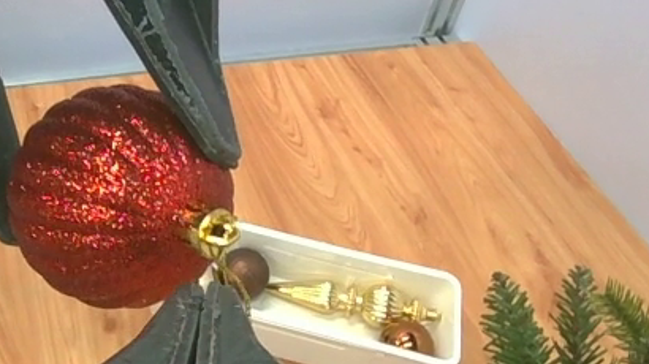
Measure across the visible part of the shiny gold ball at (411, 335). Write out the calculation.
Physical size ~ 4.4 cm
Opposite edges: (384, 328), (434, 341)
Apparent size = sqrt((434 - 384)**2 + (341 - 328)**2) = 52 px
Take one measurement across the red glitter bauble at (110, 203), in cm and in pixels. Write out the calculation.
Physical size ~ 4.9 cm
Opposite edges: (36, 271), (188, 134)
Apparent size = sqrt((188 - 36)**2 + (271 - 134)**2) = 205 px
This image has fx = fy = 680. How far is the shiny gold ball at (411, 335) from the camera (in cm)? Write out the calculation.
Distance = focal length * physical size / apparent size = 680 * 4.4 / 52 = 57.5 cm
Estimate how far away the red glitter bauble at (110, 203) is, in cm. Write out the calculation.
Distance = focal length * physical size / apparent size = 680 * 4.9 / 205 = 16.3 cm
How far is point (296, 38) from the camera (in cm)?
97.4
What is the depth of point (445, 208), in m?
0.75
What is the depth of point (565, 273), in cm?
70.6
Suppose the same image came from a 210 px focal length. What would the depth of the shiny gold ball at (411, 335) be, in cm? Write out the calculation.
Distance = focal length * physical size / apparent size = 210 * 4.4 / 52 = 17.8 cm
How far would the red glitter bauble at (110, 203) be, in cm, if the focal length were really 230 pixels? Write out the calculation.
Distance = focal length * physical size / apparent size = 230 * 4.9 / 205 = 5.5 cm
